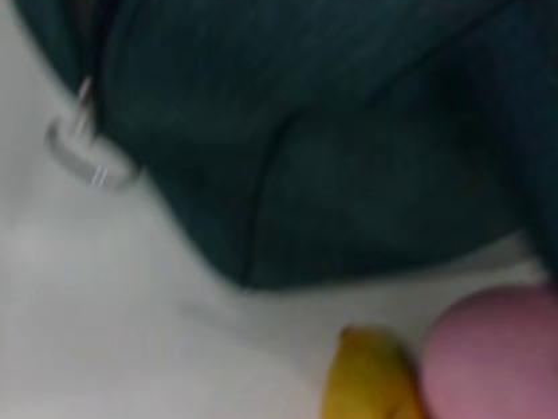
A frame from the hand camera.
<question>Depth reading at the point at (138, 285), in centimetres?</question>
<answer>Maybe 33.2cm.</answer>
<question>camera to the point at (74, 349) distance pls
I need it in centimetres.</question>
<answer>32.5cm.</answer>
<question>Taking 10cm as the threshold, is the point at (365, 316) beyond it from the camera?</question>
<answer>yes</answer>
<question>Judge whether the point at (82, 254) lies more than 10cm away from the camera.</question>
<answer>yes</answer>
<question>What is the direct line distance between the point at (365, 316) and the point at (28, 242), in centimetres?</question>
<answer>They're about 14.4cm apart.</answer>
